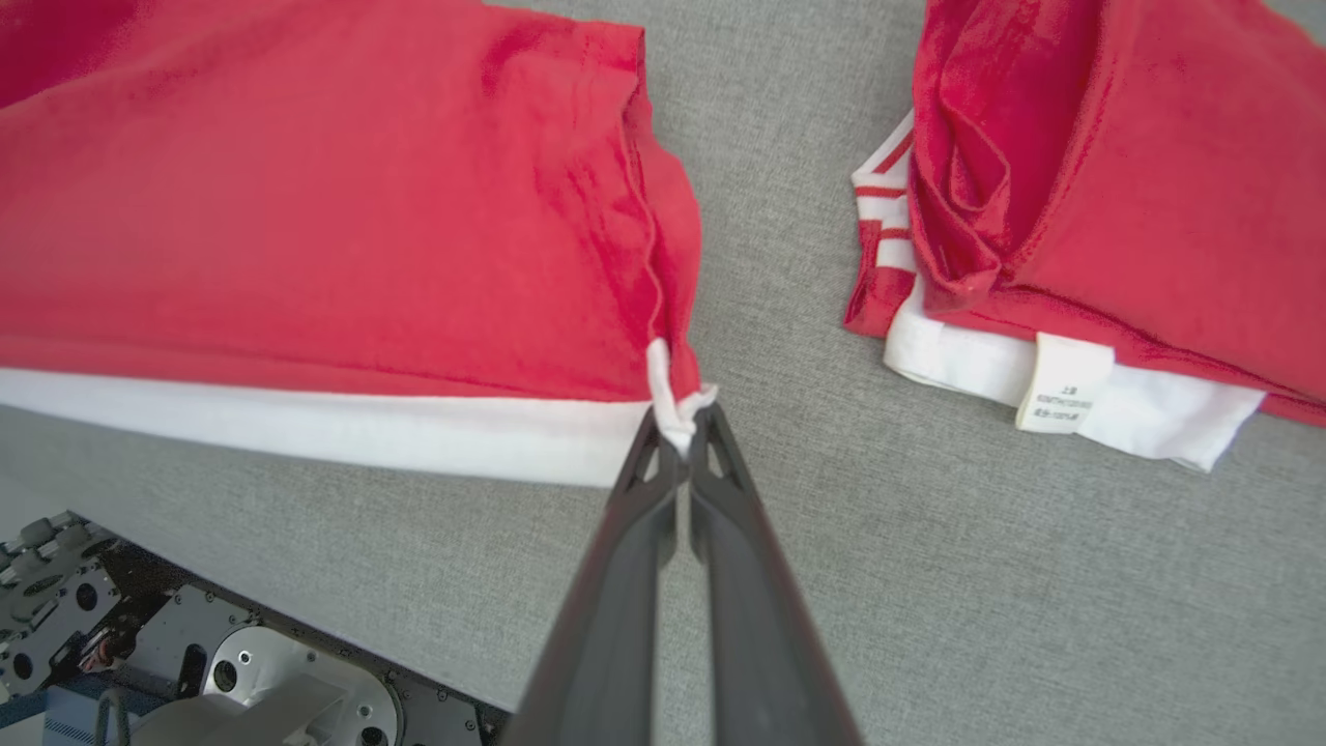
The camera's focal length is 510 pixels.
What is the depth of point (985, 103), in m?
0.153
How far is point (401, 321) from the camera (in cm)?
18.1
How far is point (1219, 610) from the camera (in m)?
0.173
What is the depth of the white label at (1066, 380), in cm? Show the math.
Actual size ~ 3.0 cm
Edge pixels: (1053, 432), (1077, 340)
Size in pixels = sqrt((1077 - 1053)**2 + (432 - 340)**2) = 95 px
Distance from the camera = focal length * actual size / size in pixels = 510 * 3.0 / 95 = 16.1 cm
